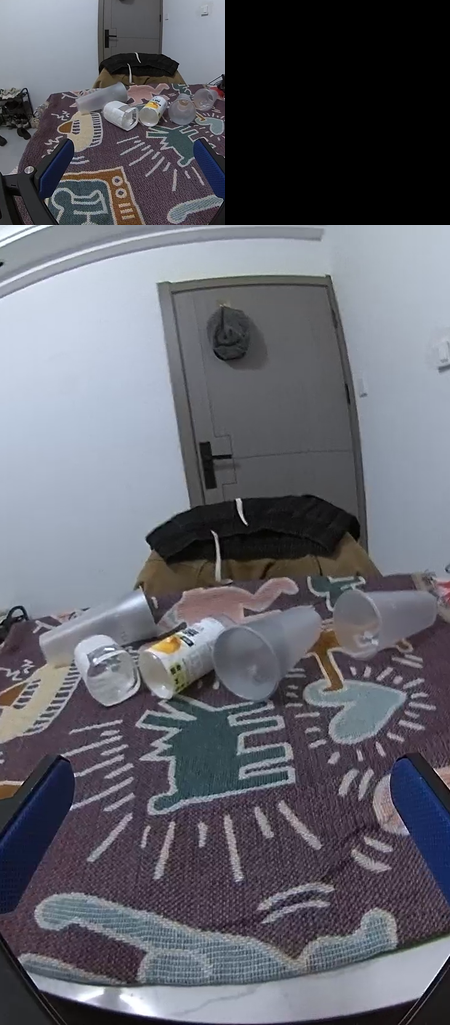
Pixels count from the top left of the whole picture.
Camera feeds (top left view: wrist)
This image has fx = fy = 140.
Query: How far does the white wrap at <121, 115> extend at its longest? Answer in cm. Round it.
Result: I'd guess 11 cm.
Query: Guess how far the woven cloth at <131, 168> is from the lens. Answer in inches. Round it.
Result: The depth is 11 in.
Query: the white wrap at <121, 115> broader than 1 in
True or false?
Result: True
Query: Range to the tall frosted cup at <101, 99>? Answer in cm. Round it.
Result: 51 cm, roughly.
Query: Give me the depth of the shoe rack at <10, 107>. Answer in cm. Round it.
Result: I'd say 136 cm.
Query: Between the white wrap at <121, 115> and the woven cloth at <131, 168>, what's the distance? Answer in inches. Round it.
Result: About 6 in apart.
